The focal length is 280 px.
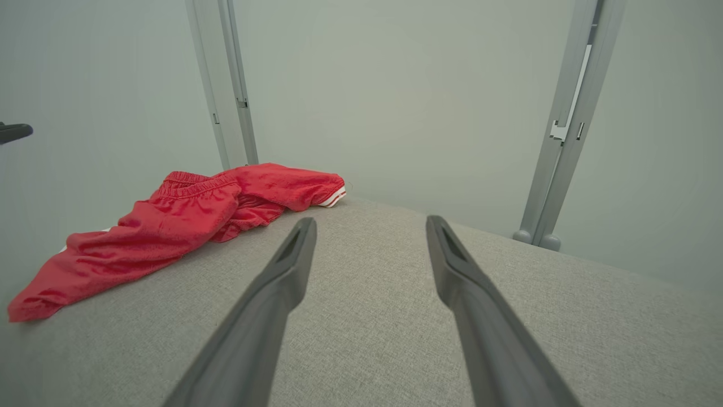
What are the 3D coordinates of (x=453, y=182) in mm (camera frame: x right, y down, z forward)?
(215, -45, 648)

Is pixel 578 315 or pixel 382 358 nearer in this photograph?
pixel 382 358

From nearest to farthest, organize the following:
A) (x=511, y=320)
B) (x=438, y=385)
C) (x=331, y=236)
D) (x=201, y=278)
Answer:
1. (x=511, y=320)
2. (x=438, y=385)
3. (x=201, y=278)
4. (x=331, y=236)

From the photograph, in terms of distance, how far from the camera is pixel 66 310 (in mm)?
268

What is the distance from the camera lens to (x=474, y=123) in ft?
1.89

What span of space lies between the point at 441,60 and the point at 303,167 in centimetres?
49.8

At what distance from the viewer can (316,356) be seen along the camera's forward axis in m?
0.22

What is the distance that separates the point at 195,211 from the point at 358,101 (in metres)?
0.48

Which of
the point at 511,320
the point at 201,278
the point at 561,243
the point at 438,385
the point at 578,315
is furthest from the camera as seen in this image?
the point at 561,243

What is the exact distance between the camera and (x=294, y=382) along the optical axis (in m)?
0.20

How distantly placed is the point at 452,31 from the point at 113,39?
0.74m

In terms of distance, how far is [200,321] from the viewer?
24.9 cm

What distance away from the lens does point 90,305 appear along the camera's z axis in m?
0.27

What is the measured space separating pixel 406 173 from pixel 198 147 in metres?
0.60

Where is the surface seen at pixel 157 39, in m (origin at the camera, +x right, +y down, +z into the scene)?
(-0.507, -0.403, 0.671)

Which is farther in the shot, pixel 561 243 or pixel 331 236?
pixel 561 243

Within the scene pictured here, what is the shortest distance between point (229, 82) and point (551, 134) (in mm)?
863

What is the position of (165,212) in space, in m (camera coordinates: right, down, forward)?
(-0.241, 0.013, 0.339)

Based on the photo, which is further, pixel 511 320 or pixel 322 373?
pixel 322 373

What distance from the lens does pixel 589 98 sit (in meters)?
0.47

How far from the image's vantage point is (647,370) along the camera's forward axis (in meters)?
0.20

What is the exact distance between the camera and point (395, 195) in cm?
74.1

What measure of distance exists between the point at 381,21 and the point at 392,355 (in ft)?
2.07
